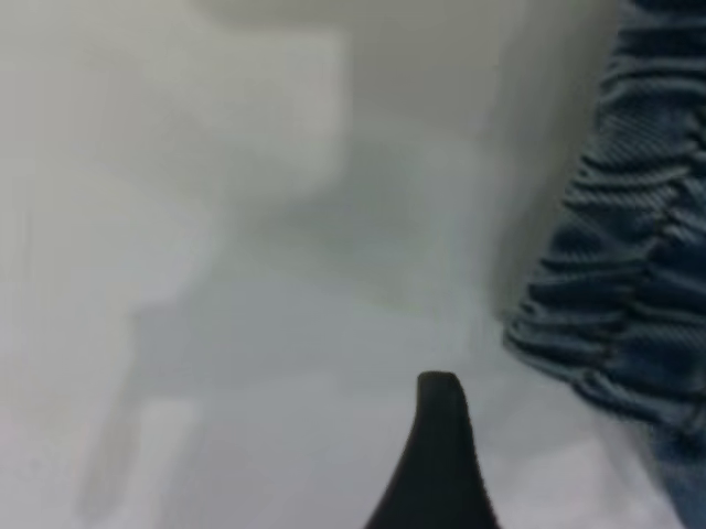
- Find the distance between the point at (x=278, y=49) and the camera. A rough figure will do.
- 12 centimetres or so.
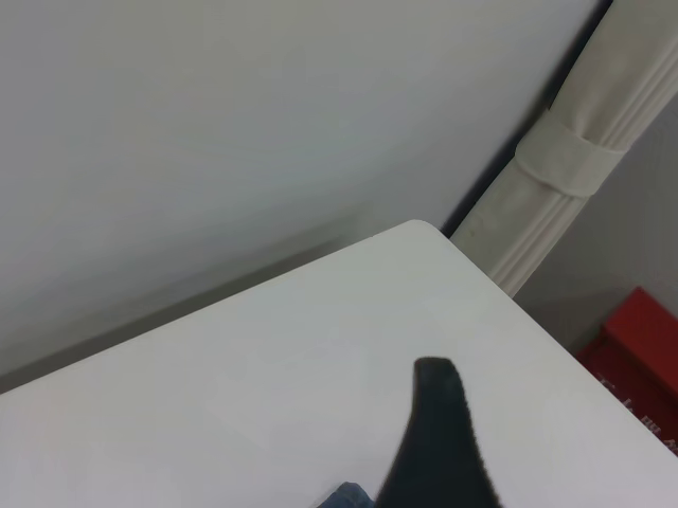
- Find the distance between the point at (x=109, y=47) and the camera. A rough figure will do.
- 43 centimetres or so.
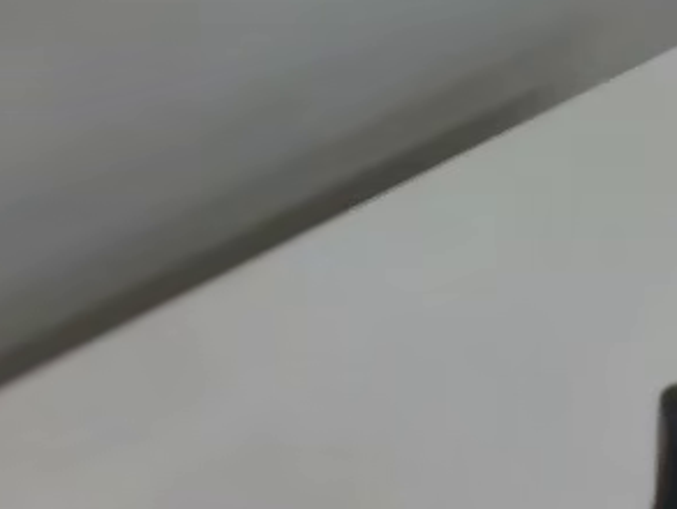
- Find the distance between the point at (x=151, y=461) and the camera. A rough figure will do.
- 57 centimetres or so.
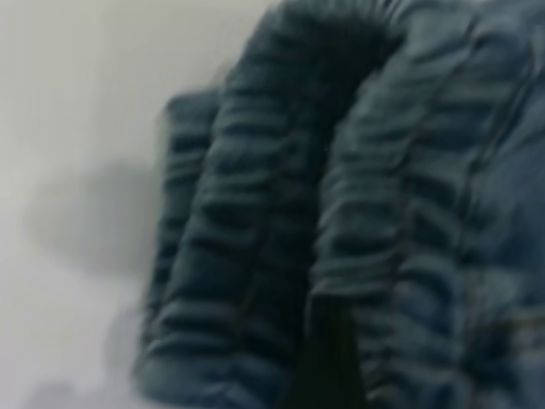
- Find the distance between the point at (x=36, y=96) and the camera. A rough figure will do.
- 18 centimetres or so.
